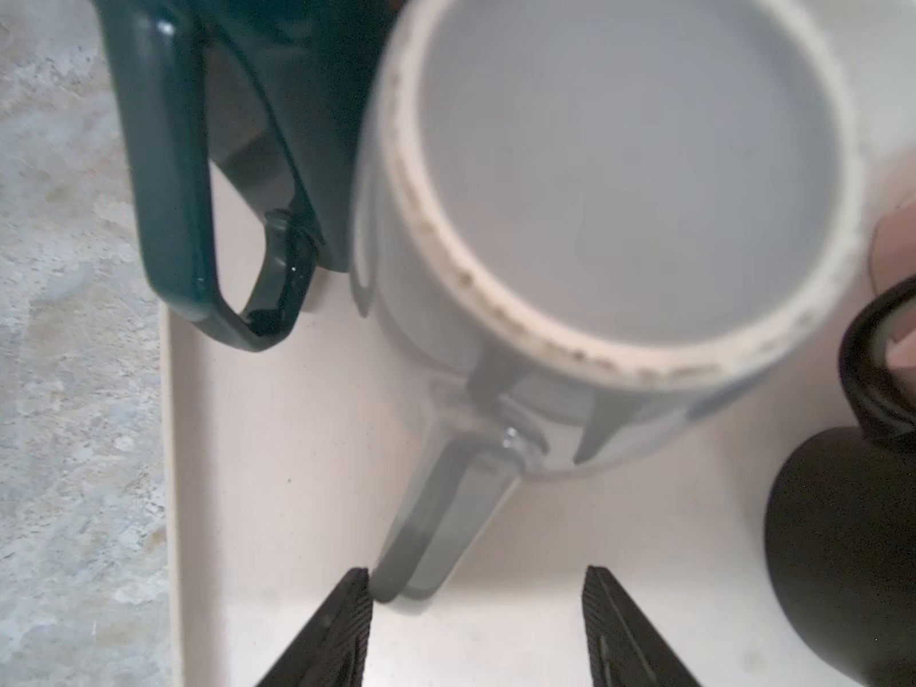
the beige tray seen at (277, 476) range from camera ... 13.5cm
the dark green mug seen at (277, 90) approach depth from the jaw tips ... 2.3cm
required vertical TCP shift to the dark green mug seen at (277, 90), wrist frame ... Up: 9.8cm
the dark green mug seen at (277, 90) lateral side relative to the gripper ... Left
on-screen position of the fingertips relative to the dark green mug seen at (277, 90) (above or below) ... Below
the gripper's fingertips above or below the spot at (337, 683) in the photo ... Above
